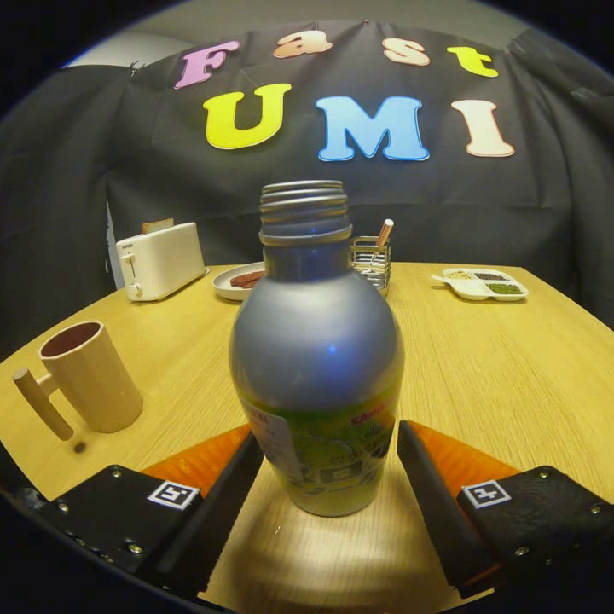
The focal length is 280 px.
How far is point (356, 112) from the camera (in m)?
0.588
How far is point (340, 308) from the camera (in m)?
0.080
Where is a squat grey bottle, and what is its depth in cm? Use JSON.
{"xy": [315, 342], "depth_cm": 7.5}
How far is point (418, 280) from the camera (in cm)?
51.1
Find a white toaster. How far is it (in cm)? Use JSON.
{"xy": [159, 254], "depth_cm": 52.3}
